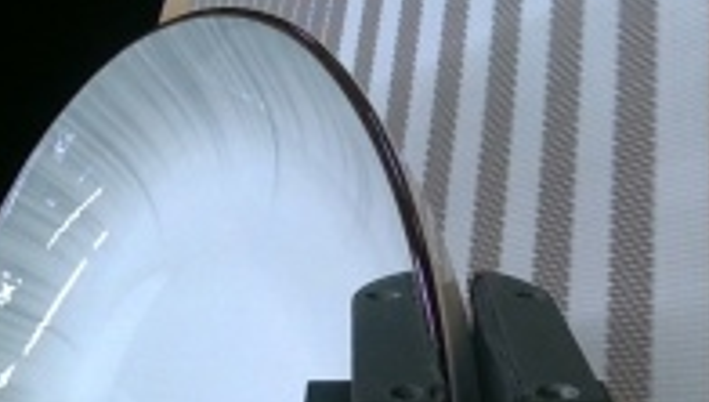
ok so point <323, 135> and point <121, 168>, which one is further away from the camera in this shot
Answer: Point <121, 168>.
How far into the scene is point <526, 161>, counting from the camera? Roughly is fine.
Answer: Around 22 centimetres.
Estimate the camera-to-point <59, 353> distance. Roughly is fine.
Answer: Around 20 centimetres.
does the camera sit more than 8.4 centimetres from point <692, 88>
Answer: Yes.
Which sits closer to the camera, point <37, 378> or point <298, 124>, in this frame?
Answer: Point <298, 124>.
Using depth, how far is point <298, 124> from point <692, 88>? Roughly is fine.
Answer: Around 10 centimetres.
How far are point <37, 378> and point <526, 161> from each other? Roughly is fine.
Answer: Around 14 centimetres.
